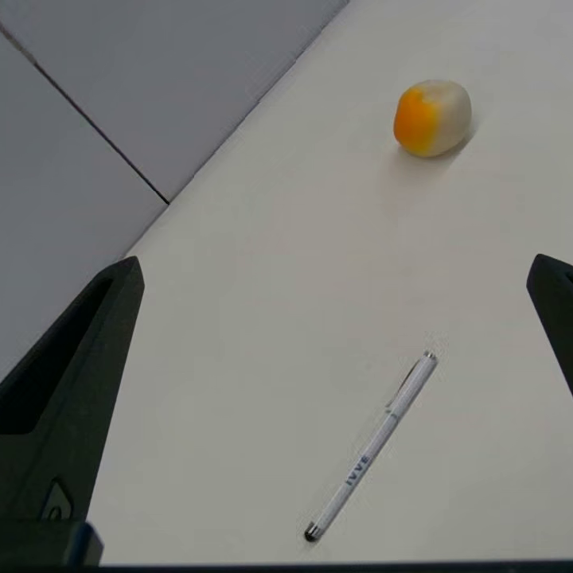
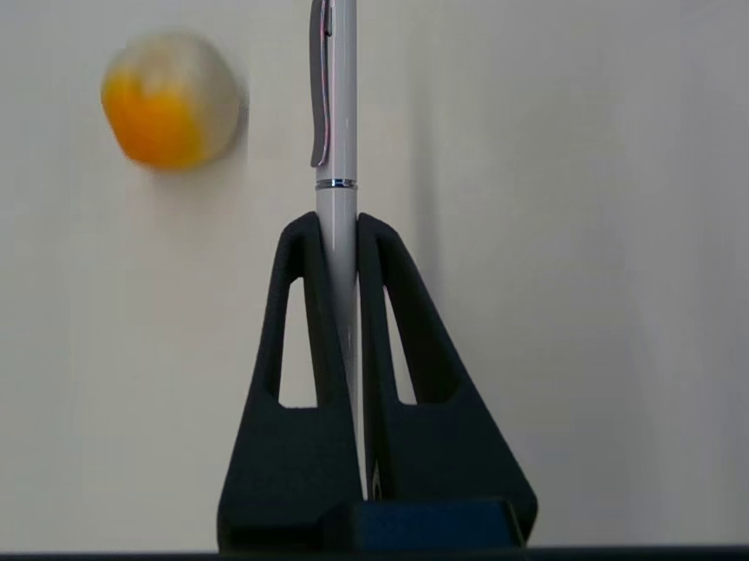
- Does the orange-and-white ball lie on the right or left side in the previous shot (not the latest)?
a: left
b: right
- b: right
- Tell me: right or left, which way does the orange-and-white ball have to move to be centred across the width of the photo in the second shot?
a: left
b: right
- b: right
